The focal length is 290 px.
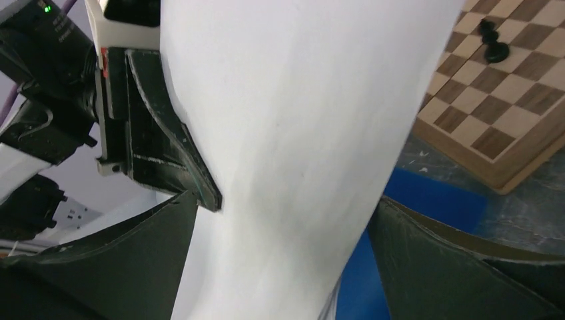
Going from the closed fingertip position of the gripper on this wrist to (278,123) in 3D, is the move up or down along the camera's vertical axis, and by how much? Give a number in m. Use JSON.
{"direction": "up", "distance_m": 0.037}

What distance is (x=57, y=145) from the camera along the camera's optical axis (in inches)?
10.95

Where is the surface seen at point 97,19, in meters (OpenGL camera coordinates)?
(-0.122, 0.095, -0.190)

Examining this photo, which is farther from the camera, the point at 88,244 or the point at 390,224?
the point at 390,224

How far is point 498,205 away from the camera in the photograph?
1.022ft

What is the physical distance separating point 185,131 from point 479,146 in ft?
1.049

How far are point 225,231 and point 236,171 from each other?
0.045m

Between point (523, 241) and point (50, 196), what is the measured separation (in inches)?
24.35

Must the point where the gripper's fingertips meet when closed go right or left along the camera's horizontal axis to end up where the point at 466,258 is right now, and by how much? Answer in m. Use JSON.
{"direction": "right", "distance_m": 0.044}

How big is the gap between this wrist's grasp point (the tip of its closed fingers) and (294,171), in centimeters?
1.5

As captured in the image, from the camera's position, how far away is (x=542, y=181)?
293 millimetres

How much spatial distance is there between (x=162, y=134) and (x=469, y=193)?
34.0cm

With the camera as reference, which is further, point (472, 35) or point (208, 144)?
point (472, 35)

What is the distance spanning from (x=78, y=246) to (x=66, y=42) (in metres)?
0.224

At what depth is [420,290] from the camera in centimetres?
8.8

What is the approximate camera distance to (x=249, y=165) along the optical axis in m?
0.171

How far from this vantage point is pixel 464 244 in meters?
0.076

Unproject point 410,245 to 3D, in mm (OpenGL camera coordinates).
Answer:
(43, -28, -95)

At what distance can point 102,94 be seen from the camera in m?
0.204

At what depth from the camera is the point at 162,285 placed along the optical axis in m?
0.106

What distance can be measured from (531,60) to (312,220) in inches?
13.62

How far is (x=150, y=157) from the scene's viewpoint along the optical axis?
217mm

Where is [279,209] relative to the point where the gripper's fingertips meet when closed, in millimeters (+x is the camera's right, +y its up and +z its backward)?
(0, -10, -14)

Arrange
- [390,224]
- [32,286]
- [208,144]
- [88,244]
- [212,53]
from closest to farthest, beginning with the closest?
[32,286], [88,244], [390,224], [212,53], [208,144]

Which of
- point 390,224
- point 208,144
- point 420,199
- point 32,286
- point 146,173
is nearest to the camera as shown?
point 32,286

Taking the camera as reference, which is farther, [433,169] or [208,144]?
[433,169]

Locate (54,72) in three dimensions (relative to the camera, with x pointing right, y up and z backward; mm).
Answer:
(-184, 72, -232)
